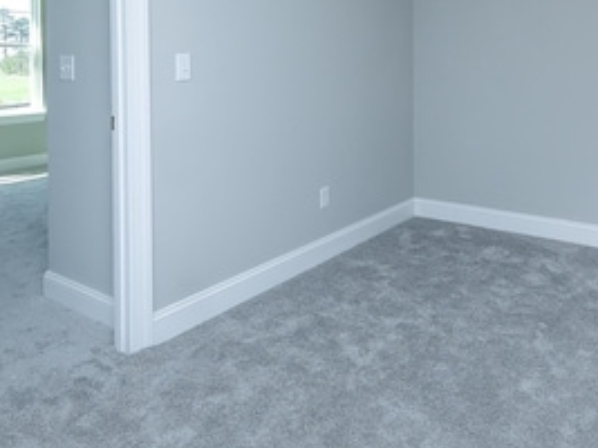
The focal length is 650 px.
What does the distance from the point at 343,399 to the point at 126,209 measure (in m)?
1.16

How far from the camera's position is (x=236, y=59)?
3121mm

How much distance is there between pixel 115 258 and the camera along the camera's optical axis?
282 centimetres

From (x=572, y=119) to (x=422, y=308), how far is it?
1760mm

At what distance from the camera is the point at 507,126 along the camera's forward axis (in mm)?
4290

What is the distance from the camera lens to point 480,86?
437 cm

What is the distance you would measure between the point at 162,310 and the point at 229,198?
632 millimetres

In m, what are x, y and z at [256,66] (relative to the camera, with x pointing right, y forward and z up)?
(-0.21, 3.25, 0.80)

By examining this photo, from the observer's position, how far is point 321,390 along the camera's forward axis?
2447 millimetres

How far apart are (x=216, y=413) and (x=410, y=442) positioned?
675mm

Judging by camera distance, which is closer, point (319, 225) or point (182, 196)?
point (182, 196)

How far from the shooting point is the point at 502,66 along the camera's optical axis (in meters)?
4.23

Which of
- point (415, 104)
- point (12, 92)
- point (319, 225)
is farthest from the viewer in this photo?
point (12, 92)

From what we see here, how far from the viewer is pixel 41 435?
2.23 meters

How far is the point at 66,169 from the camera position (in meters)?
3.24

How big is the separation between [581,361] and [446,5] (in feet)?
9.08

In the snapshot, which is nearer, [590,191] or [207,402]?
[207,402]

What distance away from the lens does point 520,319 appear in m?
3.01

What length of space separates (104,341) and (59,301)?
58 cm

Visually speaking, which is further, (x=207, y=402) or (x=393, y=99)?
(x=393, y=99)

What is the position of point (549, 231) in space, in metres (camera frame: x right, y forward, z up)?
(1.66, 4.23, -0.04)

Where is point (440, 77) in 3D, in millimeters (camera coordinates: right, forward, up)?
(1015, 4549, 1056)

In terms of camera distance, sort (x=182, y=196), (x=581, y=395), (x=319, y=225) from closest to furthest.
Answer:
(x=581, y=395) → (x=182, y=196) → (x=319, y=225)
